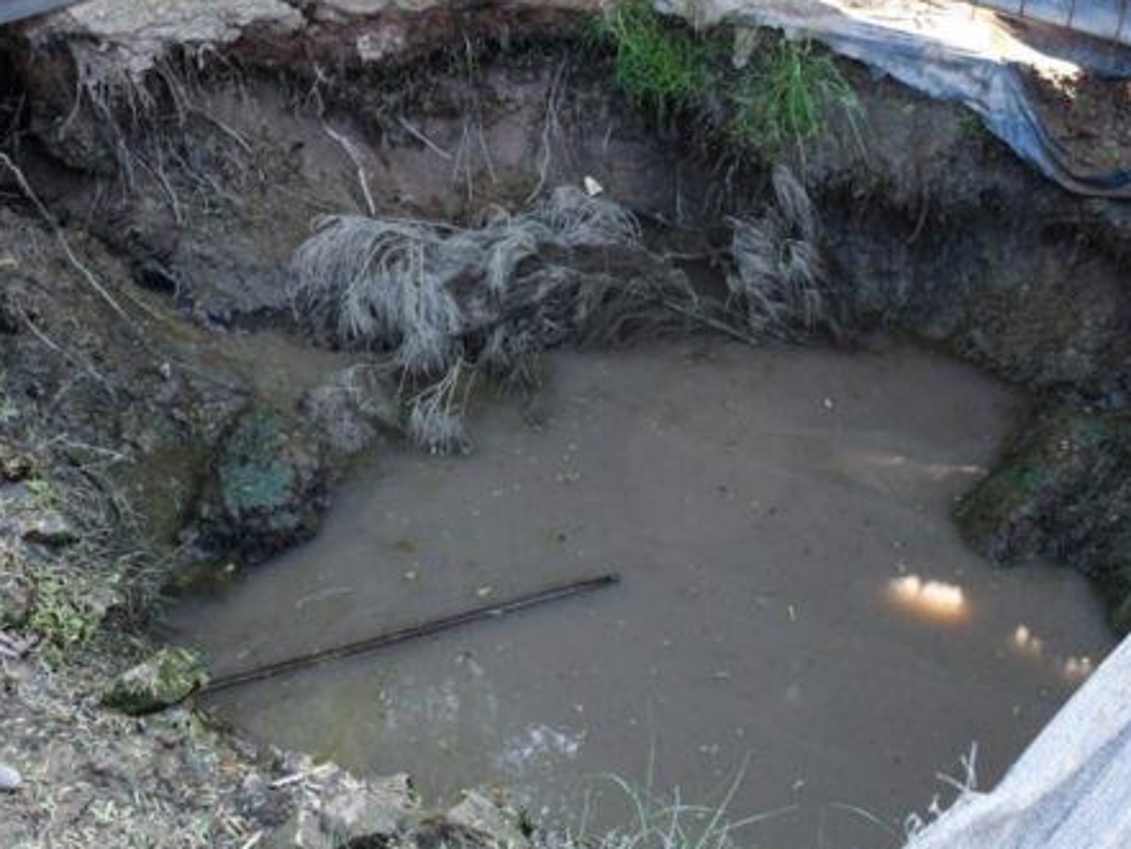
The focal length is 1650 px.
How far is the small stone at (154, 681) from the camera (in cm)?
356.1
